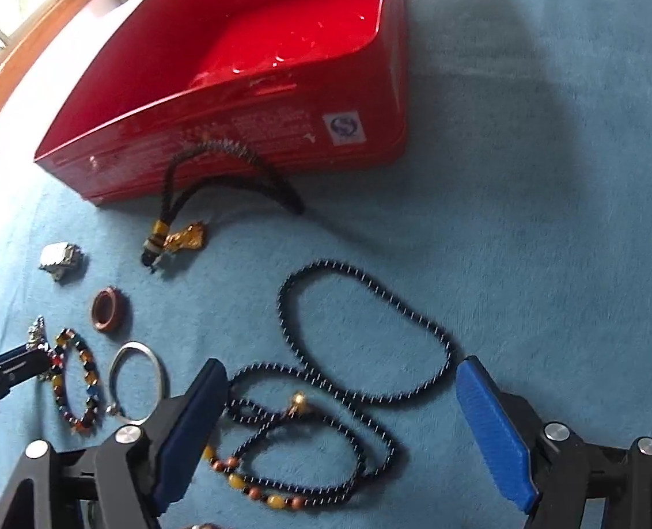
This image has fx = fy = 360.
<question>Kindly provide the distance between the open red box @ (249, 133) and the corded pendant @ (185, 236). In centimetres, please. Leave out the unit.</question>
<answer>6.5</answer>
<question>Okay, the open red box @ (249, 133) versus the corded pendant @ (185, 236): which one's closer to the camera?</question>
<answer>open red box</answer>
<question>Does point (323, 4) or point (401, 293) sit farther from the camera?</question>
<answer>point (323, 4)</answer>
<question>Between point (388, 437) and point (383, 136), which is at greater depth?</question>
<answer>point (383, 136)</answer>
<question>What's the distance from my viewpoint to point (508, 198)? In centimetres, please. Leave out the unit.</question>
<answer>13.1</answer>
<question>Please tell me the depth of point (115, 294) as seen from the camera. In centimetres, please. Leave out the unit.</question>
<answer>17.3</answer>
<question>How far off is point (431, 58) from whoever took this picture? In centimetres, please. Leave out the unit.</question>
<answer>17.3</answer>
